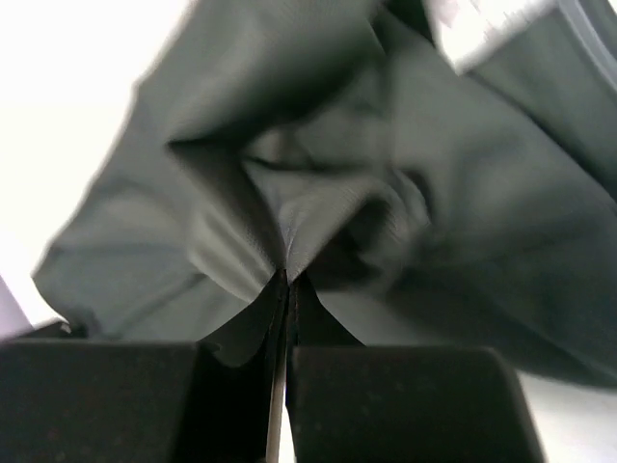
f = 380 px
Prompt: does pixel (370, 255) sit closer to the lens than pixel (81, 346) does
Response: No.

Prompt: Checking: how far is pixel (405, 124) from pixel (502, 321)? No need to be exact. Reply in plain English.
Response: 9 cm

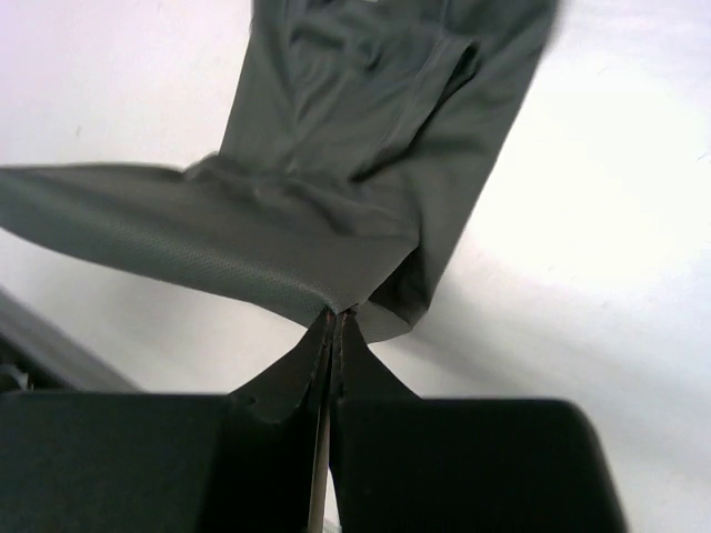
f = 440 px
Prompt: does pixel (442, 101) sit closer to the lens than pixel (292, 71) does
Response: Yes.

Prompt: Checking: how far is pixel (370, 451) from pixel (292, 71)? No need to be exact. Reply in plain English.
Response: 35 cm

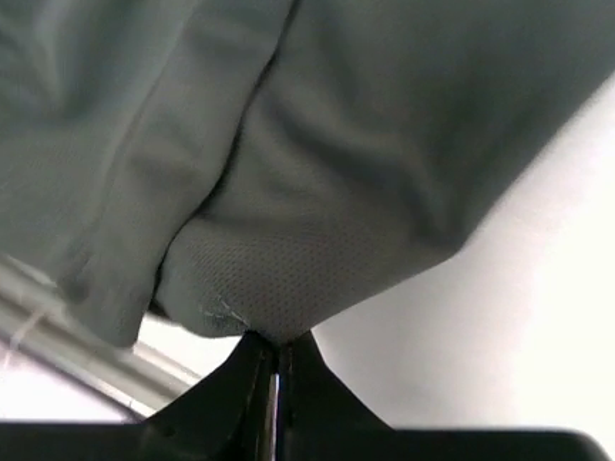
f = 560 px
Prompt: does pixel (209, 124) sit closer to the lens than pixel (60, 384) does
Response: Yes.

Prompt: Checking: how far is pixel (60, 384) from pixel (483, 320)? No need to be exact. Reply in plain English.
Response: 18 cm

